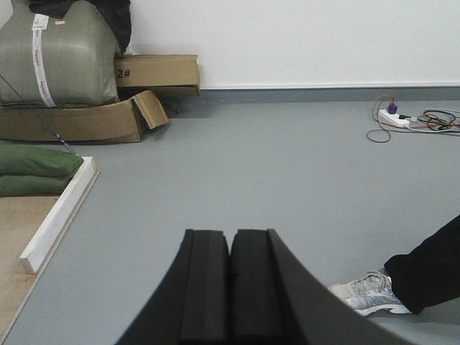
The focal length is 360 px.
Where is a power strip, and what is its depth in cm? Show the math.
Location: (392, 118)
Edges: (379, 114), (409, 123)
Size in pixels = sqrt((409 - 379)^2 + (123 - 114)^2) = 31 px
Real size ≈ 18.4 cm
Depth = focal length * real size / size in pixels = 360 * 18.4 / 31 = 213.7 cm
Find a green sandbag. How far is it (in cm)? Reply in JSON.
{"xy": [80, 48], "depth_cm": 184.0}
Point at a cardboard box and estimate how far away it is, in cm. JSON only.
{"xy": [167, 75], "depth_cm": 212.2}
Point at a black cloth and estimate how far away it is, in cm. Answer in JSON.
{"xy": [425, 274], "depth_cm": 99.2}
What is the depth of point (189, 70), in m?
2.126
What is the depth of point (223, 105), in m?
2.494
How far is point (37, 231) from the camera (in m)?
1.307
